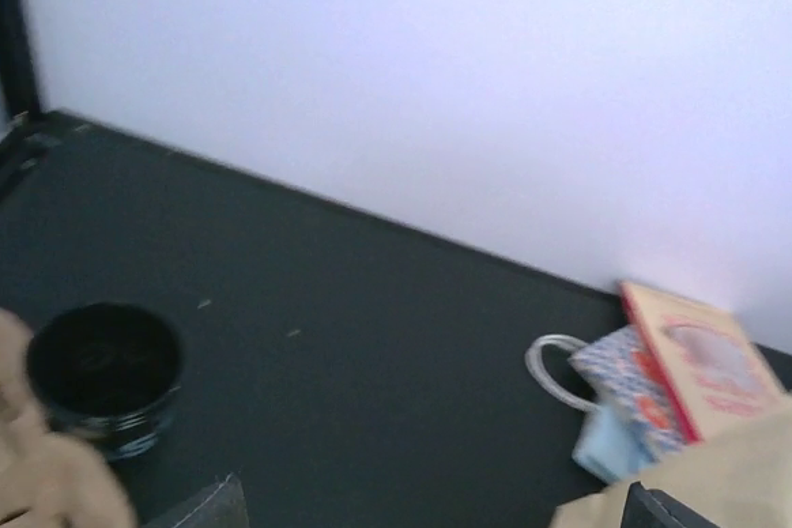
Q: If a scanner read this picture from top to bottom, which of the brown cup carrier or the black cup would get scanned first?
A: The black cup
Q: If someone looks at a mirrored copy of this photo, which side, left or right, should they search for the black cup?
A: Right
